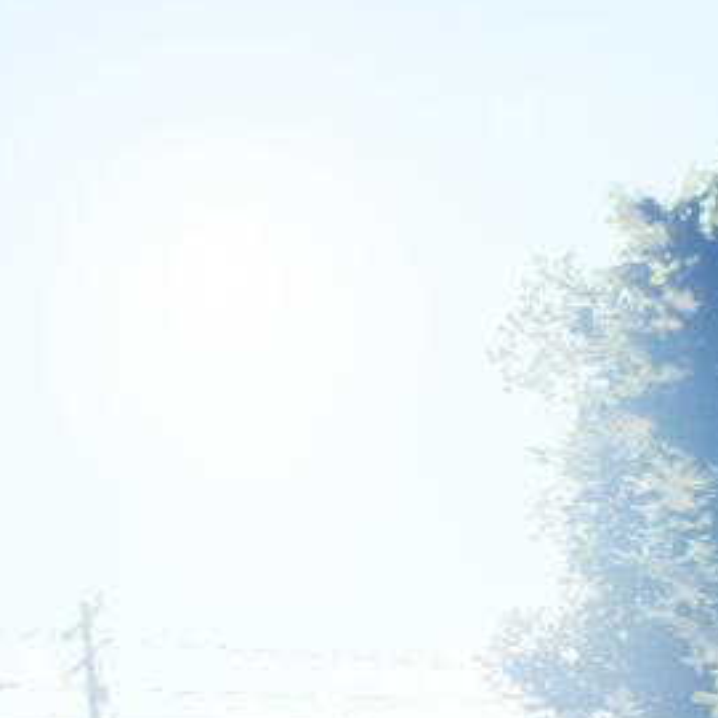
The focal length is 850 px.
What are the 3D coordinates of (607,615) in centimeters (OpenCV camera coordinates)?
(752, 803, 2590)

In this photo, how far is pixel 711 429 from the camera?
34.0ft

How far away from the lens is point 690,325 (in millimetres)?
10992

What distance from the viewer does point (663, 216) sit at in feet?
40.9

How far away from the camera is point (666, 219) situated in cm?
1250

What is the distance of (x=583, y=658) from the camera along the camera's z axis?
88.1ft

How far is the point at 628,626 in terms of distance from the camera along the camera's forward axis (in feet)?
88.4

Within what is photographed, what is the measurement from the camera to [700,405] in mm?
10215

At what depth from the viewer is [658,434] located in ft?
36.5

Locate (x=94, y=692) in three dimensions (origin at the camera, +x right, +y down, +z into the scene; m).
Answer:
(-5.51, 6.97, 16.26)

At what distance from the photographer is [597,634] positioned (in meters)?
27.8

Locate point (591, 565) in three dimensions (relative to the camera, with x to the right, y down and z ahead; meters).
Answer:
(6.59, 6.12, 24.56)

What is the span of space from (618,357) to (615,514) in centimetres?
538
